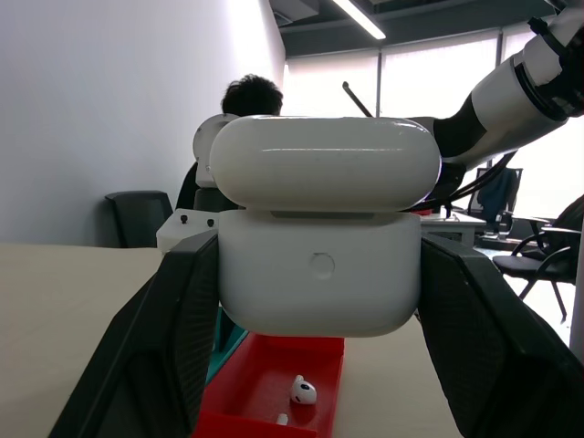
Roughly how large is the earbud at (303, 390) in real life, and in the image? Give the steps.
Physical span ~ 2.2 cm
Opposite edges: (303, 378), (303, 404)
Span in the image = 404 - 378 = 26 px
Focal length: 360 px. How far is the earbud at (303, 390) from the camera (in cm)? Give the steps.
Depth = focal length * physical span / span in the image = 360 * 2.2 / 26 = 30.5 cm
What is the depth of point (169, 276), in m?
0.072
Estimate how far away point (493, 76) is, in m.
0.323
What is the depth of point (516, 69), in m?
0.302
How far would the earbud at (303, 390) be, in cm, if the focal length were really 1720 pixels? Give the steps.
Depth = focal length * physical span / span in the image = 1720 * 2.2 / 26 = 145.5 cm
